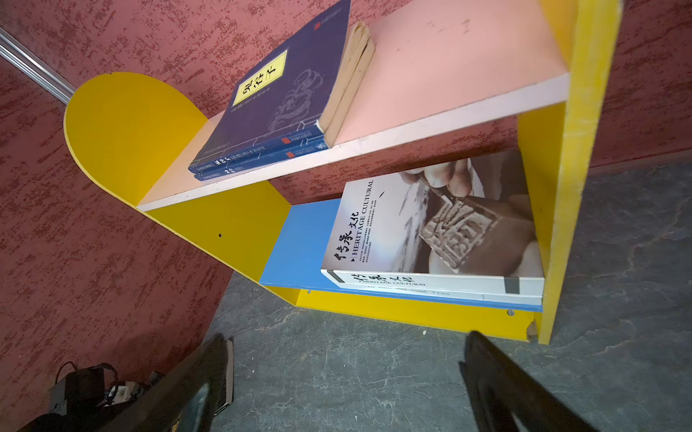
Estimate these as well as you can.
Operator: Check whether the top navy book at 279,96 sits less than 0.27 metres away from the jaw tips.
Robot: yes
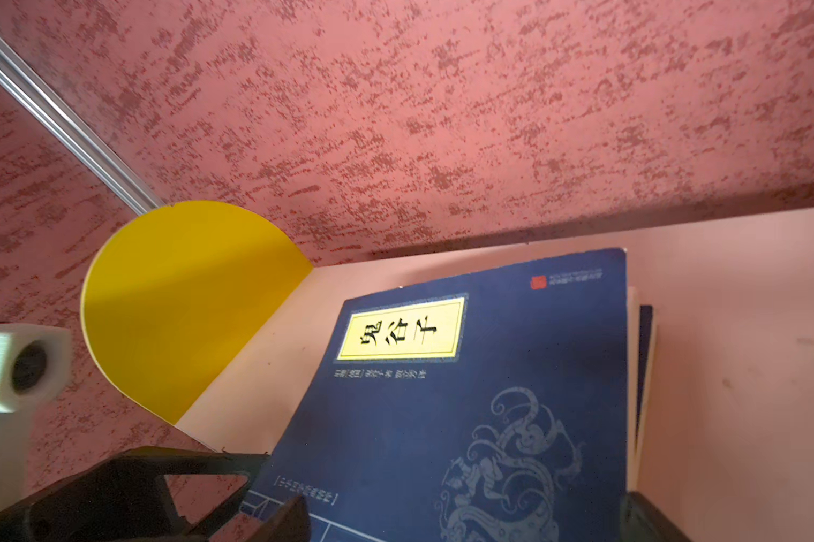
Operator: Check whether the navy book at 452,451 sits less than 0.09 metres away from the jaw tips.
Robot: yes
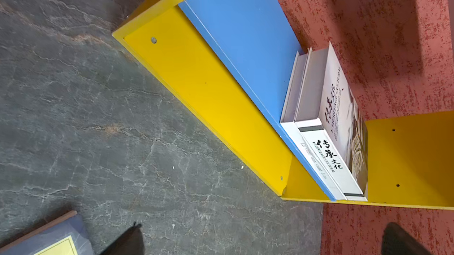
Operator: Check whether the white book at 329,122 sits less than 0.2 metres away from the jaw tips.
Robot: no
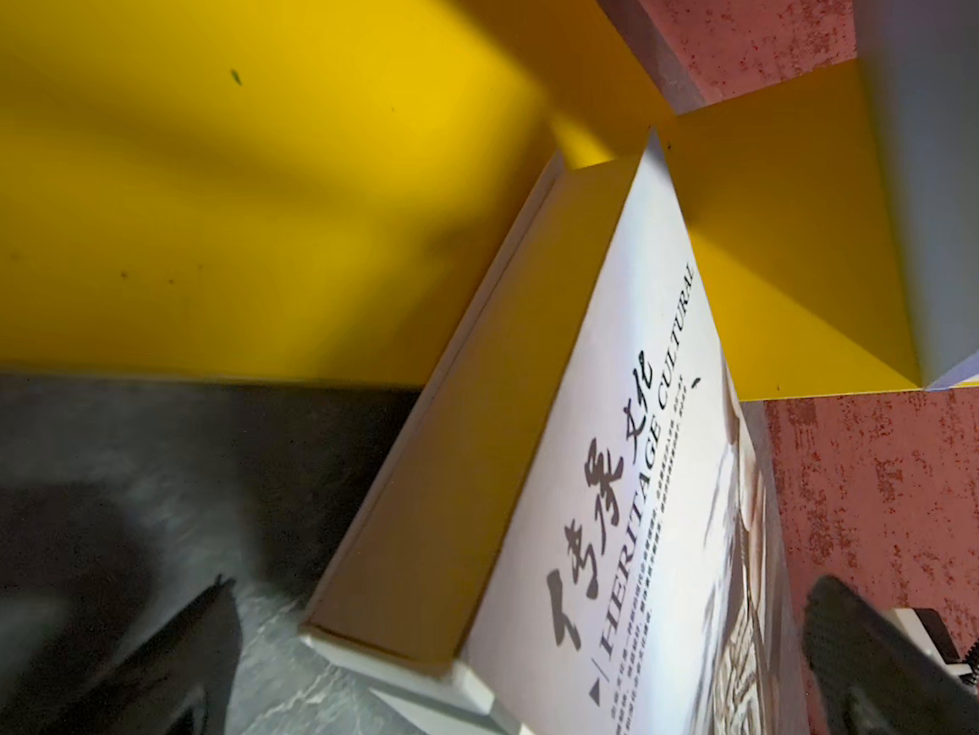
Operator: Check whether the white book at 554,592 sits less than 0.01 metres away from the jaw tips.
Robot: no
